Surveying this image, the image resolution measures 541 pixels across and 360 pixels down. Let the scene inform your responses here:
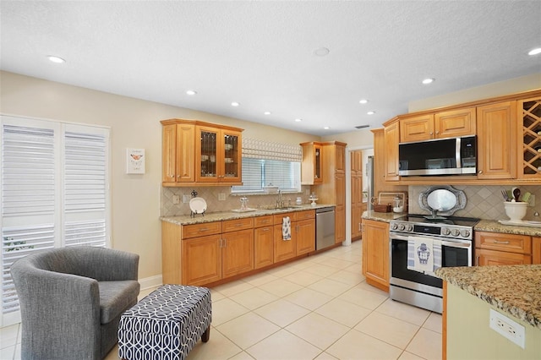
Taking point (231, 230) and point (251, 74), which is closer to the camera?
point (251, 74)

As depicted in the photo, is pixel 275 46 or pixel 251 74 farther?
pixel 251 74

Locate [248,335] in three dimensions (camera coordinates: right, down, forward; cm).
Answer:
(-21, 146, 246)

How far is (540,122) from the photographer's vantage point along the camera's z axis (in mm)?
2680

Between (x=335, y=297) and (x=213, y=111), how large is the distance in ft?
10.5

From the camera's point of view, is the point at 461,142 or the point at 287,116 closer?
the point at 461,142

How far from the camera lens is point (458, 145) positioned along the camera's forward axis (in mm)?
3049

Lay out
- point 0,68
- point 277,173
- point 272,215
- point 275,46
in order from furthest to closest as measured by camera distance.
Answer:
point 277,173 > point 272,215 > point 0,68 > point 275,46

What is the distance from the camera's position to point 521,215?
110 inches

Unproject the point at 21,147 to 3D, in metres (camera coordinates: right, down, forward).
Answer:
(-2.59, -0.34, 2.72)

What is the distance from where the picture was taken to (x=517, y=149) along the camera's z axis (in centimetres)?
276

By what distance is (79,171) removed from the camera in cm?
306

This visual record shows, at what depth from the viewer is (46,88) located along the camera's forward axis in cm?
288

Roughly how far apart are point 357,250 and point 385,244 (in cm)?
226

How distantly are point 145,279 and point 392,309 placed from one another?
312cm

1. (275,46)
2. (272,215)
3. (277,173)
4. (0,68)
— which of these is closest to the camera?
(275,46)

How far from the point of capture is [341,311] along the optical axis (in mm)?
2902

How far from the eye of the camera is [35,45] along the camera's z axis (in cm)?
217

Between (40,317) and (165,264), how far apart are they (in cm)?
165

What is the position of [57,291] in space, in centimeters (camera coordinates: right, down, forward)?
(-160, 84, 197)

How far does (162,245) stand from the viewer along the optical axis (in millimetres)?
3682

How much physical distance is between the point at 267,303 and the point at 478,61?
3342mm

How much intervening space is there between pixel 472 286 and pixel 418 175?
8.09 ft
